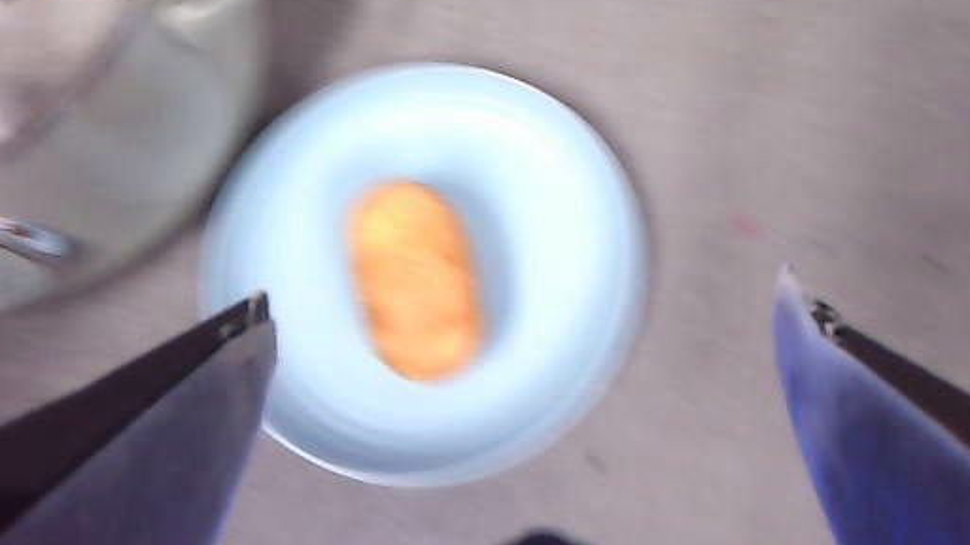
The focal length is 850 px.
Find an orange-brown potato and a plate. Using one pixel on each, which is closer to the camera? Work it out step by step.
Orange-brown potato: pixel (411, 258), depth ~ 36.0 cm
Plate: pixel (534, 180), depth ~ 42.5 cm
Compare the depths: 36.0 < 42.5
Closer to the camera: orange-brown potato
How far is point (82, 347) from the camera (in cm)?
40.8
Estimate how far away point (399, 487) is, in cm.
38.2
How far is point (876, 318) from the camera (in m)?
0.401
